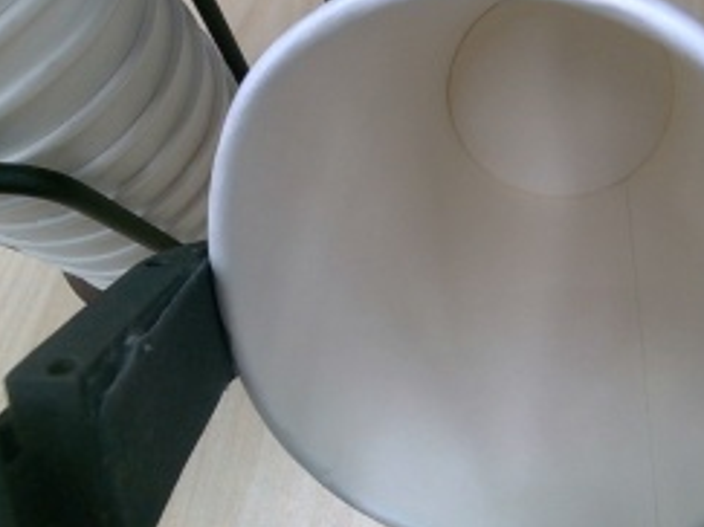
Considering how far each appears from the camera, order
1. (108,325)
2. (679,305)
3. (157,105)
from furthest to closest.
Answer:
(157,105), (679,305), (108,325)

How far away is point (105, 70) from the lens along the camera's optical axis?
0.477 ft

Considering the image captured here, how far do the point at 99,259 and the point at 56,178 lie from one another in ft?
0.182

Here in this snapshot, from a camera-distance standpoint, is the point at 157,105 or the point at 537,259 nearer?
the point at 537,259

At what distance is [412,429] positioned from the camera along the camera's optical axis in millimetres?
98

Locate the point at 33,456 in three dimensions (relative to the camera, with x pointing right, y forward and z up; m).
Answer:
(-0.031, 0.067, -0.019)

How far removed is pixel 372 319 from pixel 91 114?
8.6cm

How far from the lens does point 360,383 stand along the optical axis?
0.099 m

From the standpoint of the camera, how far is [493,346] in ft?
0.360

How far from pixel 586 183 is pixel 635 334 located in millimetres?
49

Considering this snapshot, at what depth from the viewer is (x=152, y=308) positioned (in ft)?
0.252

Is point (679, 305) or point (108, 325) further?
point (679, 305)

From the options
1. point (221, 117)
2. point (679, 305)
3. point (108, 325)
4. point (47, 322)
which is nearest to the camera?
point (108, 325)

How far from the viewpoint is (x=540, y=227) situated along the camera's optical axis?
0.134m

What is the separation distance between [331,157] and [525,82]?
5.9cm

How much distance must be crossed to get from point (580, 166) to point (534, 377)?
5.7 centimetres

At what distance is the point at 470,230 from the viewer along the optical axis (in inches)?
5.09

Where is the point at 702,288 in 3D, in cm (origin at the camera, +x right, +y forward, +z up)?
(5.1, 8.7, -0.4)

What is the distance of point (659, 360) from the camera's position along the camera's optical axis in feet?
0.304

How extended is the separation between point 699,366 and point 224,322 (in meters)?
0.067

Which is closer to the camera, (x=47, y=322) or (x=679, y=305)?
(x=679, y=305)

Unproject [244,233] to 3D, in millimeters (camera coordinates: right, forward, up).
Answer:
(-14, 86, 4)

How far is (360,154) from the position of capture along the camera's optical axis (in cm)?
10.2
